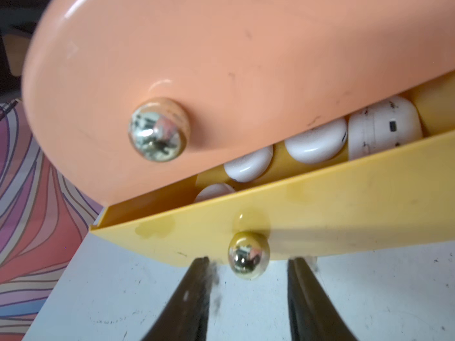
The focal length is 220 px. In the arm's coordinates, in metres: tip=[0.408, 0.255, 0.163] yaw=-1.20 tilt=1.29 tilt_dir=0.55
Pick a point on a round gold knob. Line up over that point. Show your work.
Round gold knob: pixel (249, 248)
Spot straight below the gripper: (344, 323)
Error right in the image ~ -0.016 m
Error up in the image ~ 0.018 m
Image right, in the arm's axes = (cos(yaw), sin(yaw)) = (cos(-1.20), sin(-1.20)) = (0.362, -0.932)
Image up, in the arm's axes = (-sin(yaw), cos(yaw)) = (0.932, 0.362)
Move = error right * image right + error up * image up = -0.016 * (0.362, -0.932) + 0.018 * (0.932, 0.362) = (0.011, 0.021) m
Target = tip + move = (0.408, 0.255) + (0.011, 0.021) = (0.419, 0.276) m
Length of the move = sqrt(0.011**2 + 0.021**2) = 0.024 m
Lined up already (within 0.02 m)? 0.024 >= 0.02, so no
